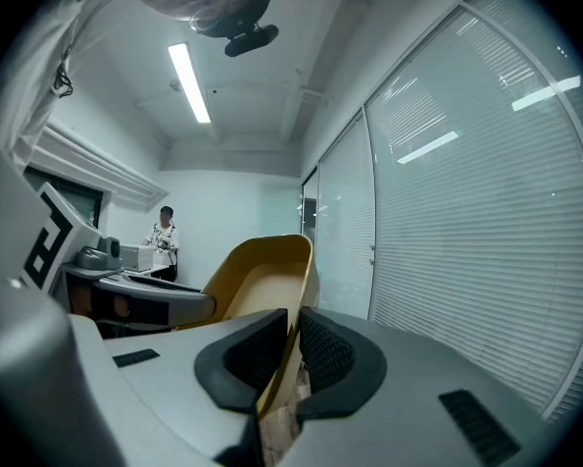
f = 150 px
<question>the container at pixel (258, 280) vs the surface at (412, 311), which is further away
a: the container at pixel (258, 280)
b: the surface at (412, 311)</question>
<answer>b</answer>
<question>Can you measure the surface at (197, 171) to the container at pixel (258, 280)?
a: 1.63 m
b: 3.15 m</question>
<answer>b</answer>
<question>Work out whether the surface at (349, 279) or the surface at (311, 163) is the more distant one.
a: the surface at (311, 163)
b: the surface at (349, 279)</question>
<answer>a</answer>
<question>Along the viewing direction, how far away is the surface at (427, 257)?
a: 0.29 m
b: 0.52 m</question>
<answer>b</answer>
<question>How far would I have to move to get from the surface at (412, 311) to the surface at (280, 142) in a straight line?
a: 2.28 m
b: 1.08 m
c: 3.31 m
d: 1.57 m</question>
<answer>c</answer>
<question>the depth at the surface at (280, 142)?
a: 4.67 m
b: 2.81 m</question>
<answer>b</answer>
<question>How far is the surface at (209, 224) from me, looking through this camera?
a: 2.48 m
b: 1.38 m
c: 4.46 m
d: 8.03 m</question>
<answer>a</answer>
